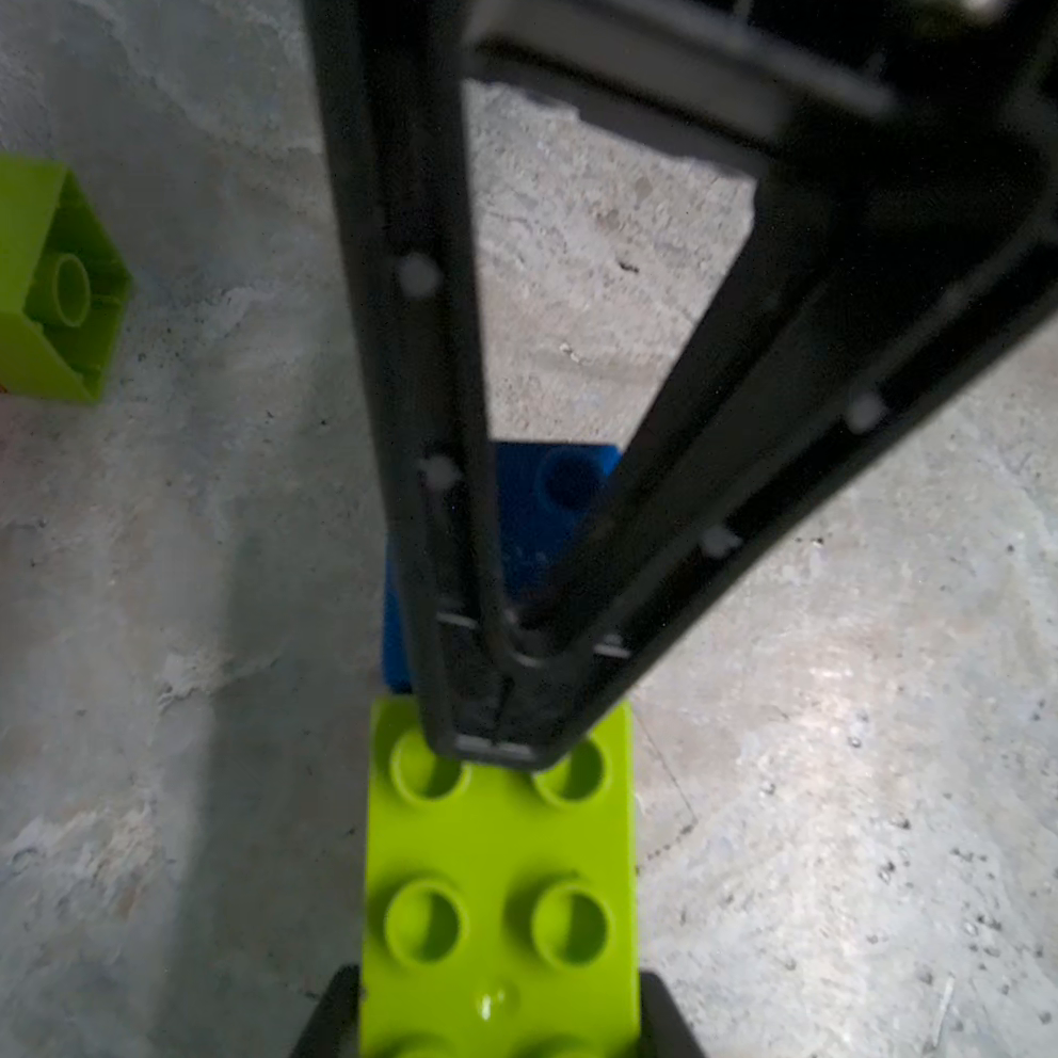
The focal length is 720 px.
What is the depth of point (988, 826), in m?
0.146
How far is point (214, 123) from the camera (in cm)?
17.7
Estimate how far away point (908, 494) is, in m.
0.164
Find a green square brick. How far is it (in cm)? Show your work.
Position in the image: (499, 949)
Endpoints: (363, 955), (636, 955)
Size in the image = 636 - 363 = 273 px
Real size ≈ 3.0 cm
Distance from the camera = focal length · real size / size in the image = 720 · 3.0 / 273 = 7.9 cm
